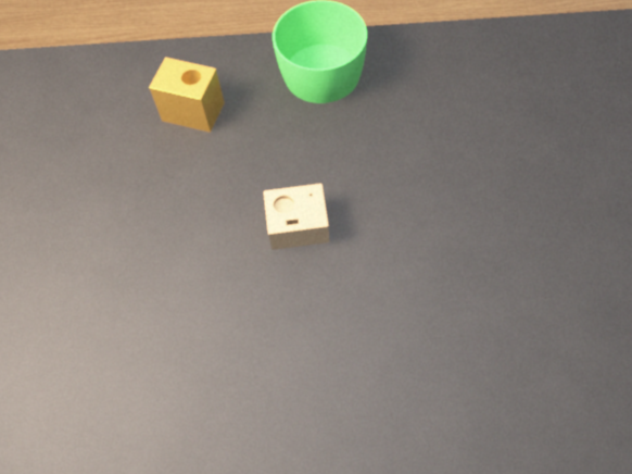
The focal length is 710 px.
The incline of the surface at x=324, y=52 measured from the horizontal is 0 degrees.
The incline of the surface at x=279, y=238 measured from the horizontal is 90 degrees.
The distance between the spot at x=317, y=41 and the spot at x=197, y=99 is 20 cm.
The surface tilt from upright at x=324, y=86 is 6 degrees.
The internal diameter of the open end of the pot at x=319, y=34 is 11 cm.
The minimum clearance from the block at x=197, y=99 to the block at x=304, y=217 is 14 cm.
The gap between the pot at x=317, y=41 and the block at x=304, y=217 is 14 cm.
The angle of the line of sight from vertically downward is 30 degrees.
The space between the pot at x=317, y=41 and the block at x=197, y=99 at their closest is 8 cm.
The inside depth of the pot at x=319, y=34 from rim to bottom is 6 cm.
